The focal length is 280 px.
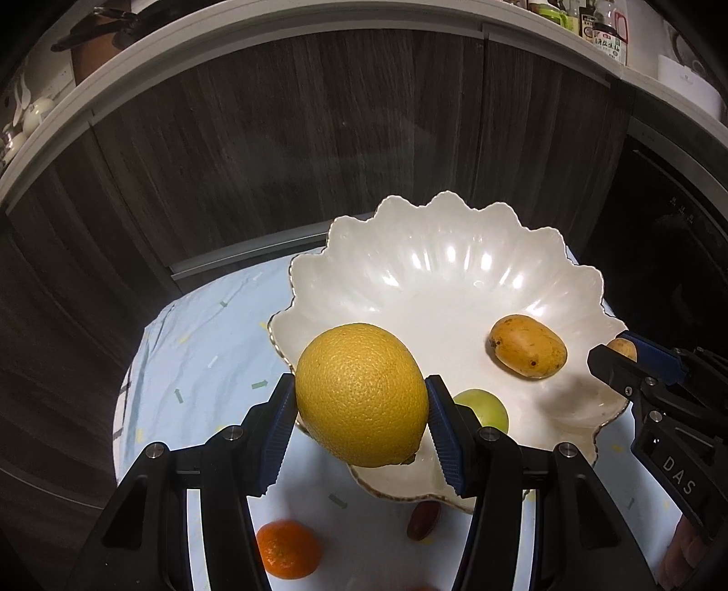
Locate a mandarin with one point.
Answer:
[288,548]

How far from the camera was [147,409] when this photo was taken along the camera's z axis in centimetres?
20.7

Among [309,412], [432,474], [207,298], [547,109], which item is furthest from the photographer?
[547,109]

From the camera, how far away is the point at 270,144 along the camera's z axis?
1.072 ft

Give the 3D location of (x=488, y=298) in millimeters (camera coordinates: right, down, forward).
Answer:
(129, -11, 261)

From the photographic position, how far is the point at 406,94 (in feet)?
0.996

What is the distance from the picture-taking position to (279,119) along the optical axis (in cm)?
30.1

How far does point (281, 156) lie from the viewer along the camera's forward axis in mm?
345

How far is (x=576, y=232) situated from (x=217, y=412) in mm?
846

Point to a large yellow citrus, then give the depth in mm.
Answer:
(361, 393), 92 mm

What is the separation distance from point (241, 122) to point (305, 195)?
0.155 meters

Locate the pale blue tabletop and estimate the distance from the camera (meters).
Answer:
(204, 344), 0.256 meters

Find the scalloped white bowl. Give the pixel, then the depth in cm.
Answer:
(437,268), 28.0 cm

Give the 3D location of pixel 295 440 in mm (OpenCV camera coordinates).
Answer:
(-51, 102, 198)

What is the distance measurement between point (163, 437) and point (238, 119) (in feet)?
1.256

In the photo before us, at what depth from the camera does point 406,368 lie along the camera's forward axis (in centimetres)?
10.3

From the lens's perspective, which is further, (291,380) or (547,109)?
(547,109)

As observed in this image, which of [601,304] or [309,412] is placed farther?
[601,304]

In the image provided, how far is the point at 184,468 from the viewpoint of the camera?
0.061 meters

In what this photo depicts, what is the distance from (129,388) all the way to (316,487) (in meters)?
0.230

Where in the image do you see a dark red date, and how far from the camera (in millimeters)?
(422, 521), 143 millimeters

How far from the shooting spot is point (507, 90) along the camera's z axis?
0.979 feet
